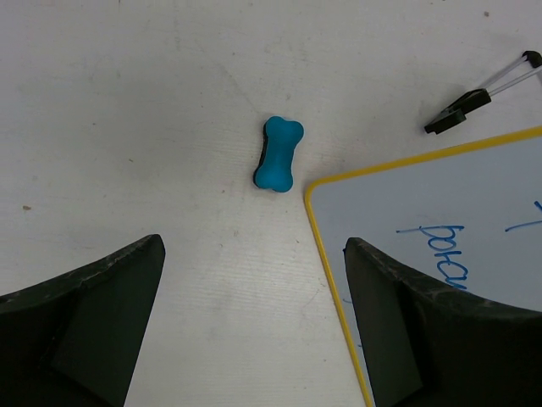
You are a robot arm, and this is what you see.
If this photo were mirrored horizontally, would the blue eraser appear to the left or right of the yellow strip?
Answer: right
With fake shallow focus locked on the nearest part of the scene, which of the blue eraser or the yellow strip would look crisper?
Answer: the yellow strip
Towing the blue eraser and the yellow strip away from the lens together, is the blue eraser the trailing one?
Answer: no
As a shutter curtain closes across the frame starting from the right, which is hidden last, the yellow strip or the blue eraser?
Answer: the blue eraser
